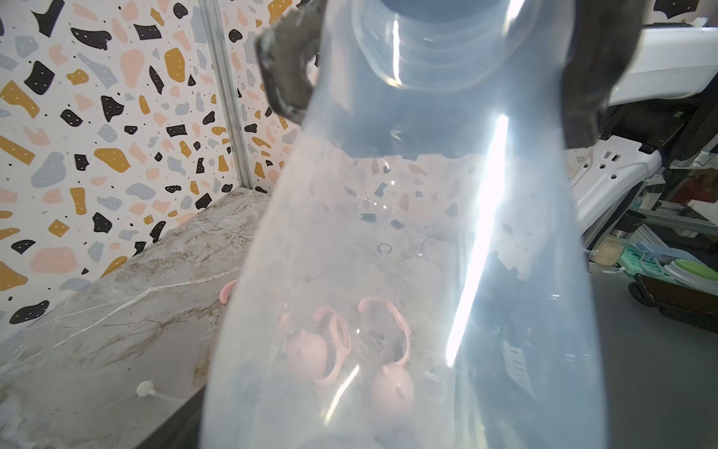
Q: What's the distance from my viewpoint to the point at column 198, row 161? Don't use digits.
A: six hundred eighty-three millimetres
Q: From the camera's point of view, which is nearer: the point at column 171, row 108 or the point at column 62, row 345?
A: the point at column 62, row 345
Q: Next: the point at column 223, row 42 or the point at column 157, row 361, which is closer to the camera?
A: the point at column 157, row 361
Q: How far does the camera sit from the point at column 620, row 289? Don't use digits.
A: five hundred eighty-five millimetres
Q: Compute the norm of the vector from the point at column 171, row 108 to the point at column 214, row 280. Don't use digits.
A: three hundred ninety-five millimetres
